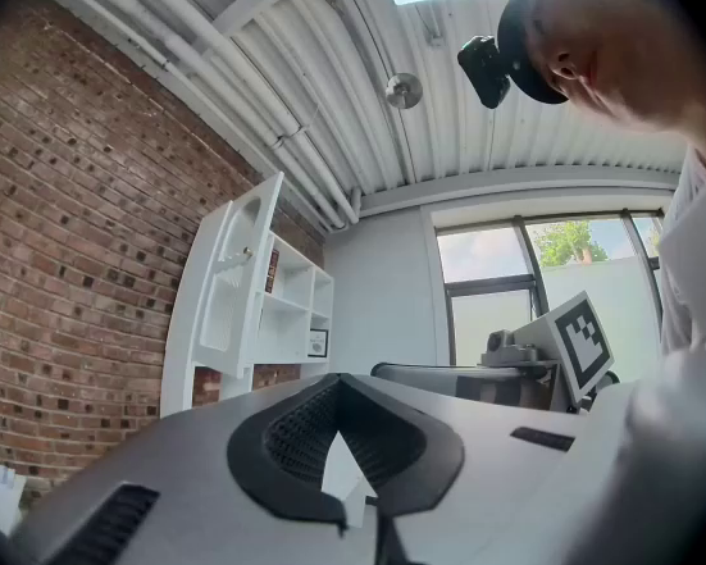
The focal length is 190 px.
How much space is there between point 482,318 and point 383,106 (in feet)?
6.423

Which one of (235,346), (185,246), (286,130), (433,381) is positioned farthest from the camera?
(286,130)

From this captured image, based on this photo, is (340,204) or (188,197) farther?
(340,204)

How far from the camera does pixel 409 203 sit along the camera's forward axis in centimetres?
179.6

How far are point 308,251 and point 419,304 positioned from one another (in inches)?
43.36

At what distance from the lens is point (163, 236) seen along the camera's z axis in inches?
25.11

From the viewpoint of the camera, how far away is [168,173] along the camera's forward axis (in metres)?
0.635

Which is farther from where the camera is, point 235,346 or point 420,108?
point 420,108

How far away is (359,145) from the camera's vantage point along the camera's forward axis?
4.713 ft

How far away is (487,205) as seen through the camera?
1.599m

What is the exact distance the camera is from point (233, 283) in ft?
2.299

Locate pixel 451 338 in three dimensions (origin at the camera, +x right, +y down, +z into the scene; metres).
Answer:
(0.856, 0.487, 1.571)

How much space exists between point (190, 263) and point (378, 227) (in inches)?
64.81

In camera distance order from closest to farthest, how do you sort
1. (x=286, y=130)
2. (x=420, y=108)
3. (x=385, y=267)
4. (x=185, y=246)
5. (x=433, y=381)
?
(x=433, y=381), (x=185, y=246), (x=286, y=130), (x=420, y=108), (x=385, y=267)

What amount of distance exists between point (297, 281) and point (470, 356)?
166.3 centimetres

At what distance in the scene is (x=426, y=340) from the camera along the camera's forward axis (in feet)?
4.780

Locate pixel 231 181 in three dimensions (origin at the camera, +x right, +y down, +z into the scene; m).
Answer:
(-0.773, -0.655, 1.016)

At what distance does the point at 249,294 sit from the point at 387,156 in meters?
1.694

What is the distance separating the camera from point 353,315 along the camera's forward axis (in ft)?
5.679

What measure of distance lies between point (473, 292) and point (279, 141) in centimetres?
198.4

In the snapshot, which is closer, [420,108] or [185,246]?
[185,246]

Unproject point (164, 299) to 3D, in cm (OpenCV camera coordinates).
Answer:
(-82.9, 8.0, 63.4)

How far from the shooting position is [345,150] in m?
1.457
